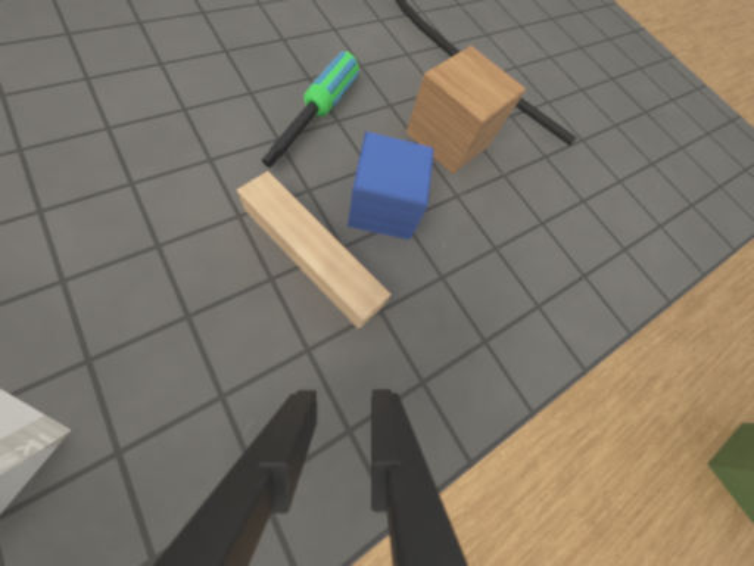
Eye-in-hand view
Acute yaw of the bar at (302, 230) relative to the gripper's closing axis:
46°
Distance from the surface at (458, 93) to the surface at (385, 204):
79 mm
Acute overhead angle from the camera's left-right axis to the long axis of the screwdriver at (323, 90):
65°
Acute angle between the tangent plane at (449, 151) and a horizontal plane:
90°
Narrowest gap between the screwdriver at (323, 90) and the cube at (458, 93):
48 mm
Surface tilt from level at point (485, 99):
0°
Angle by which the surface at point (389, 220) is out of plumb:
0°
